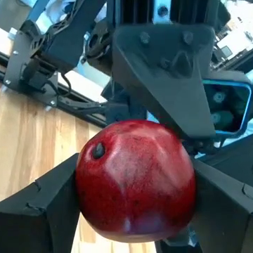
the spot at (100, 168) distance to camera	8.0 cm
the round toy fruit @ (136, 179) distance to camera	7.8 cm
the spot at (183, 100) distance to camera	10.8 cm
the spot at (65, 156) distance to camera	50.2 cm
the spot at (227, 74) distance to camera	18.5 cm
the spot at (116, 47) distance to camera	13.1 cm
